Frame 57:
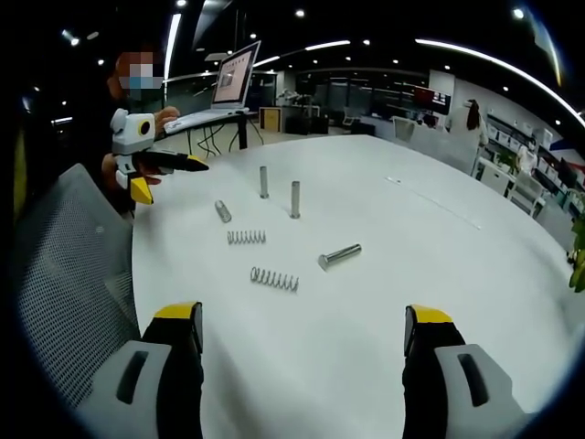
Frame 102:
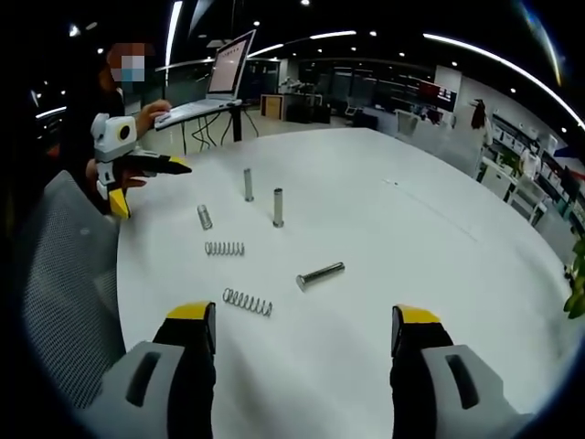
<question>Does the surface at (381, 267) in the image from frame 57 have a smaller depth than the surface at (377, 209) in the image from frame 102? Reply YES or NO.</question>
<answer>YES.</answer>
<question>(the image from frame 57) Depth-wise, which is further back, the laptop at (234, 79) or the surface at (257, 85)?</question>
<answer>The surface at (257, 85).</answer>
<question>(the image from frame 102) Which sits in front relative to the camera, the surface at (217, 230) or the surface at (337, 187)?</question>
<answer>The surface at (217, 230).</answer>
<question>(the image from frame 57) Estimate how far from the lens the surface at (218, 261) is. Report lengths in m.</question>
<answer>Roughly 0.22 meters.</answer>
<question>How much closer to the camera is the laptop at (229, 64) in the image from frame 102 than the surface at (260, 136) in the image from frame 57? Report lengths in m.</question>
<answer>3.53 meters.</answer>
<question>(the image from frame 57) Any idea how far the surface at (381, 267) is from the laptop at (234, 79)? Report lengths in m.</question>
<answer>Roughly 0.71 meters.</answer>
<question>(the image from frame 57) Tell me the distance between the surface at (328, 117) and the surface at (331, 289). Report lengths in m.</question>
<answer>Roughly 5.34 meters.</answer>
